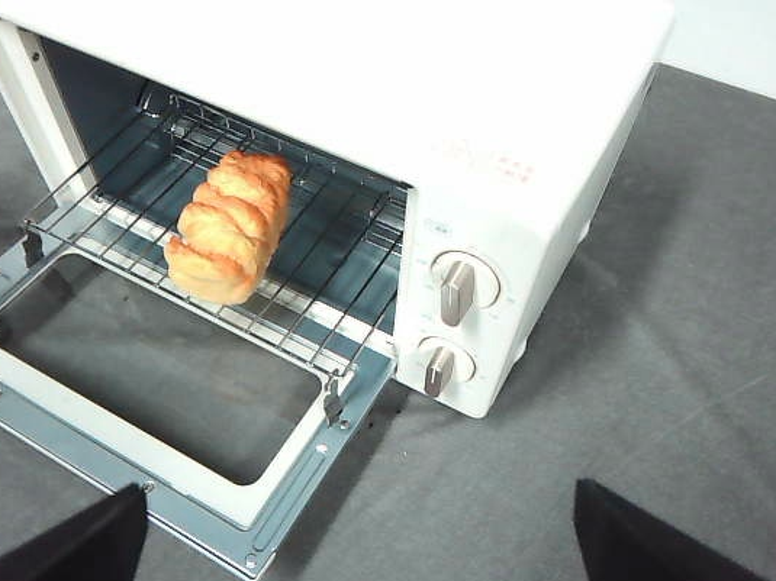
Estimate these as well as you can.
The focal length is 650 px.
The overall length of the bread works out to four inches.
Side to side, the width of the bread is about two inches.
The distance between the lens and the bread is fifteen inches.
